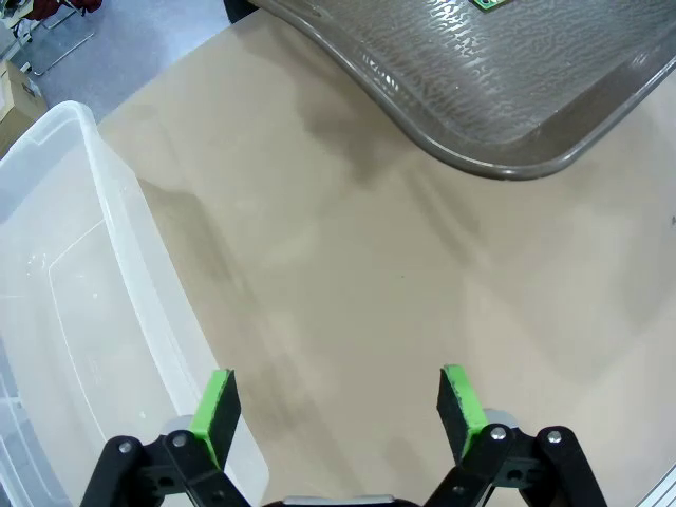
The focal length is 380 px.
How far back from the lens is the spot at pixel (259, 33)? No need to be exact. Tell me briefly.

About 12 inches.

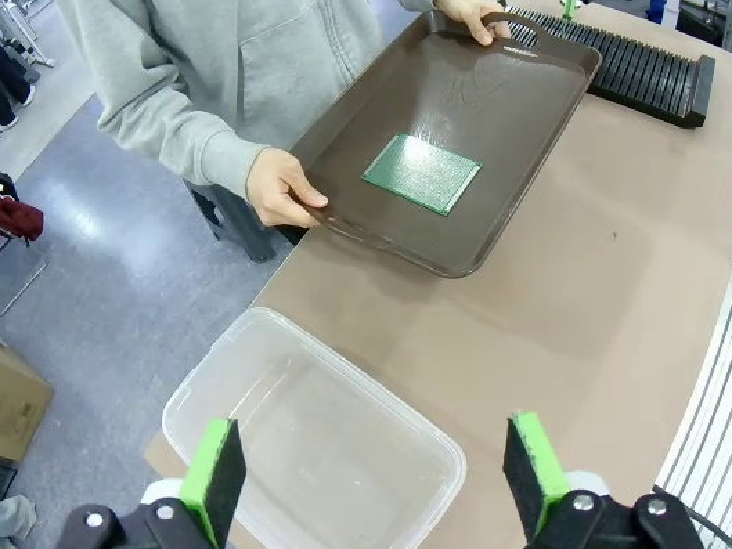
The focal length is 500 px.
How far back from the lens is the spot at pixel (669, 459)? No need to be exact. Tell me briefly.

About 24 inches.

